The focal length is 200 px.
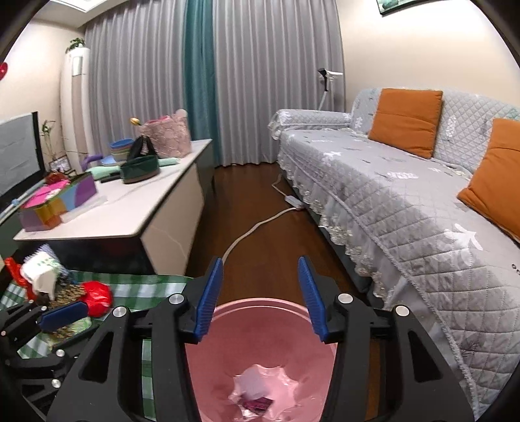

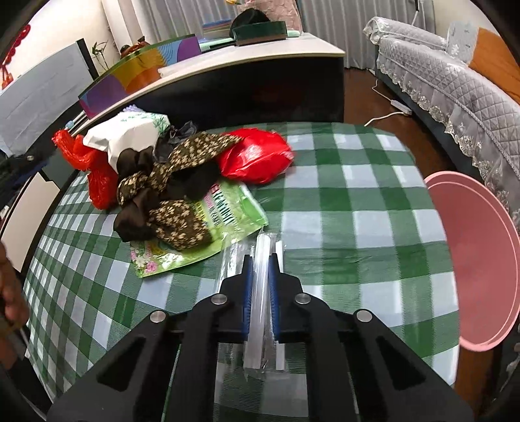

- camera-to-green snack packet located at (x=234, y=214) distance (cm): 16.6
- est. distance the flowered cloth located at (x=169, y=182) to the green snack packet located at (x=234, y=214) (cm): 6.2
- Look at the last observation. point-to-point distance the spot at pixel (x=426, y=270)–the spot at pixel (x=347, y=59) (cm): 214.2
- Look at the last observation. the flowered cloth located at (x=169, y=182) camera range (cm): 15.3
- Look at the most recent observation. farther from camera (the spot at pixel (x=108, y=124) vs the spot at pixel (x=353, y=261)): spot at pixel (x=108, y=124)
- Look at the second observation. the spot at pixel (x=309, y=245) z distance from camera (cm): 14.2
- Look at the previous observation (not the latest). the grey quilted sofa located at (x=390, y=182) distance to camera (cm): 42.4
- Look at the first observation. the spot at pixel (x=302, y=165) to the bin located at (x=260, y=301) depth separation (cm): 71.3
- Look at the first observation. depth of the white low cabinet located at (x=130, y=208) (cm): 37.0
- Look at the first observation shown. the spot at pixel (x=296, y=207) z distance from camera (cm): 117.8
